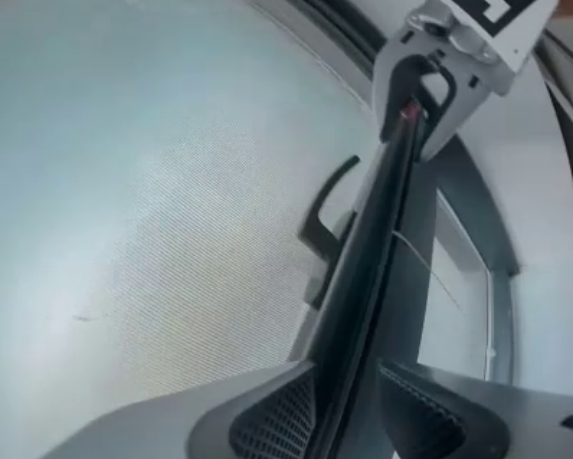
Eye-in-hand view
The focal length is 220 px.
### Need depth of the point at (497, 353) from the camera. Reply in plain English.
Judging by eye, the point at (497, 353) is 41.1cm from the camera.

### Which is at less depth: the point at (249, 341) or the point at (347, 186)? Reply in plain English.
In the depth comparison of the point at (249, 341) and the point at (347, 186), the closer one is the point at (249, 341).

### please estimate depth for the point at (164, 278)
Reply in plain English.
The distance between the lens and the point at (164, 278) is 16.5cm.

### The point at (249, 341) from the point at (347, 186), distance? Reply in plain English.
The point at (347, 186) lies at a distance from the point at (249, 341) of about 20.7cm.

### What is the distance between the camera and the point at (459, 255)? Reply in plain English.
Judging by eye, the point at (459, 255) is 54.3cm from the camera.

